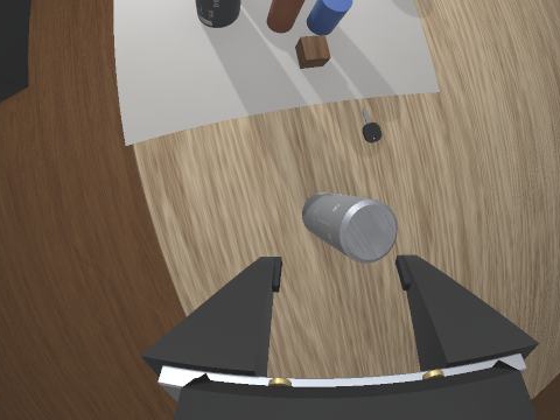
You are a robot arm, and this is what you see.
Of the block seen at (313, 51) and the can seen at (351, 224), nearest the camera position is the can.
Of the cylinder seen at (284, 14) and the key seen at (371, 130), nearest the camera position is the cylinder.
Of the point at (439, 130) and the point at (78, 366), nearest the camera position is the point at (439, 130).
Of the point at (372, 235) and the point at (50, 350), nearest the camera position is the point at (372, 235).
Of the point at (77, 233) and the point at (397, 182), nearest the camera position is the point at (397, 182).
Going straight from the block seen at (313, 51) to the key seen at (371, 130) covers 12.2cm.
The distance from the camera to the point at (155, 285) is 114.5cm.
